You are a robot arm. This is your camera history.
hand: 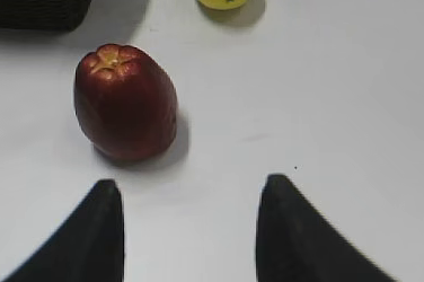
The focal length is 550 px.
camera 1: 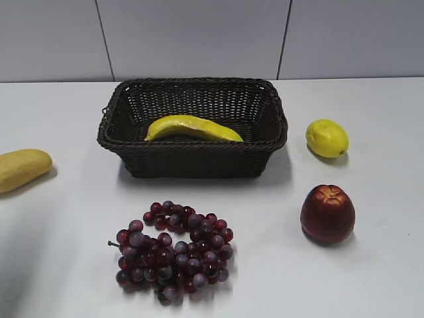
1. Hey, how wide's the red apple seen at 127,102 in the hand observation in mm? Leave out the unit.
72
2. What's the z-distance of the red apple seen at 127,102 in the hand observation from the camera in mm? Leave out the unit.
370
